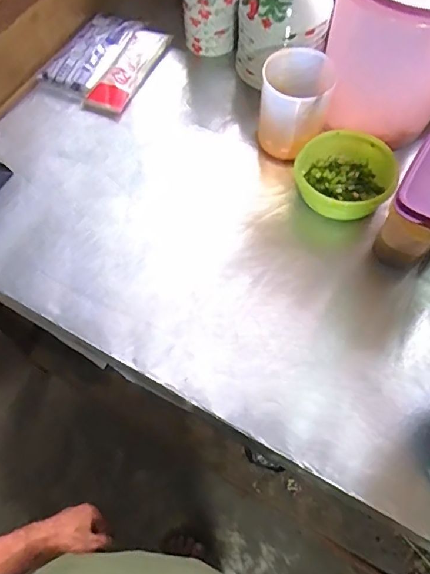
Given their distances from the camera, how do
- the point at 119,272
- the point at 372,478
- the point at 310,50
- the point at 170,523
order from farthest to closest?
the point at 170,523 → the point at 310,50 → the point at 119,272 → the point at 372,478

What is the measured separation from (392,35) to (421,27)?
39 mm

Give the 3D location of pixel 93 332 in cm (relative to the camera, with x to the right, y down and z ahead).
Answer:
(-17.8, 6.7, 68.0)

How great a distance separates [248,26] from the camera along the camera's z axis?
0.84 metres

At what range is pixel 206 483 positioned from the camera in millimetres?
1373

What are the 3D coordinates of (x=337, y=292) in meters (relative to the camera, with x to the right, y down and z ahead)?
(0.189, 0.009, 0.733)

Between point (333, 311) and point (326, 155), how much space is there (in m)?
0.28

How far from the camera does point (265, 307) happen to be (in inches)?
28.01

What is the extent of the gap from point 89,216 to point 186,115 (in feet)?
0.90

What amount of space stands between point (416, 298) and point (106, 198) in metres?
0.53

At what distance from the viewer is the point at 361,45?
70.0 cm

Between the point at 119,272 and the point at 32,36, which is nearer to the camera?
the point at 119,272

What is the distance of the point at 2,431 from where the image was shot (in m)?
1.46

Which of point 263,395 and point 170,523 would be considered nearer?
point 263,395

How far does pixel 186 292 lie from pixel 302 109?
0.34 m

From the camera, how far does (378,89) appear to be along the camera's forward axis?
75.7 centimetres

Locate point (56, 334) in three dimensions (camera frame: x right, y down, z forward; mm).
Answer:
(-252, 76, 739)

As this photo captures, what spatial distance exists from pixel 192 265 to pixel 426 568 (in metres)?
0.91

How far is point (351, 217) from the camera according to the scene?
2.513ft

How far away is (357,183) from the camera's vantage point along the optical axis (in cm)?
79.0

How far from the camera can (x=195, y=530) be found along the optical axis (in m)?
1.35

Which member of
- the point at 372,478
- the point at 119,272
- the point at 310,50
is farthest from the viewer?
the point at 310,50

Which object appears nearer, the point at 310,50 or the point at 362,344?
the point at 362,344
